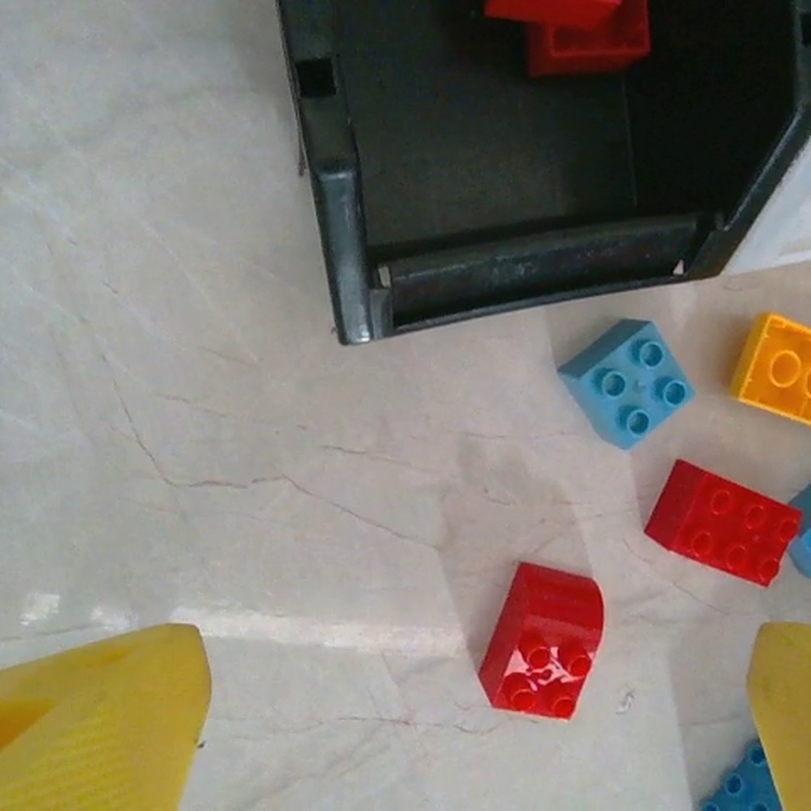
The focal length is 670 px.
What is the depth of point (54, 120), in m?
0.181
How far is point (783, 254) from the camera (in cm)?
20.6
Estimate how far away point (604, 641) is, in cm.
25.7
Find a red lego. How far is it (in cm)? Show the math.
Location: (548, 632)
Edge pixels: (519, 710), (570, 574)
Size in pixels = sqrt((570 - 519)^2 + (710 - 574)^2) = 145 px
Physical size ≈ 5.0 cm
Depth = focal length * physical size / size in pixels = 670 * 5.0 / 145 = 23.1 cm
